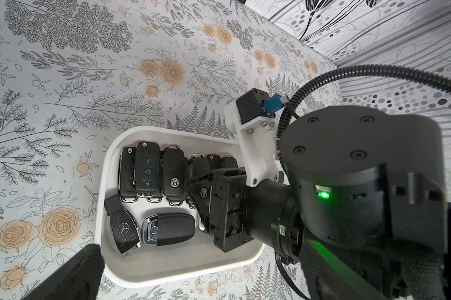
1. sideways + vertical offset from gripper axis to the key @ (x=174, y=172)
left 3.3 centimetres and down 9.1 centimetres
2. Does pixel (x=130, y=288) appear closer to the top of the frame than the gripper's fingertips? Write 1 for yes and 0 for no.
0
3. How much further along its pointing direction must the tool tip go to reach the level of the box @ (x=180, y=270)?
approximately 9.0 centimetres
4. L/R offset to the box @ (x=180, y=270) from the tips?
left 2.1 centimetres
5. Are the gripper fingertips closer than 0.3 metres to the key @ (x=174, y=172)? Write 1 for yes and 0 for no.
1
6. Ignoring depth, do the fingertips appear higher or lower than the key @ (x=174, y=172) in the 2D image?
lower
